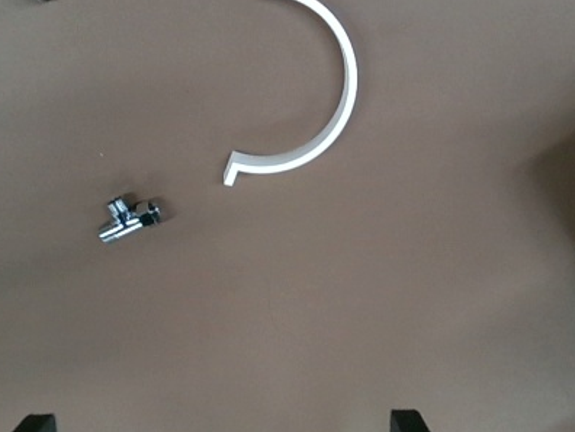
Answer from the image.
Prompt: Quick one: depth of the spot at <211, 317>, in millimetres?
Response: 589 mm.

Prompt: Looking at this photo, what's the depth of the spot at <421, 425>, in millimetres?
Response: 140 mm.

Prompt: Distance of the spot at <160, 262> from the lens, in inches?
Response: 22.0 in.

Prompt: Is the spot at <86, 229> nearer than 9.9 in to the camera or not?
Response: No.

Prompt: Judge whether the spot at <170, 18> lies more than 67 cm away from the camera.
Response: No.

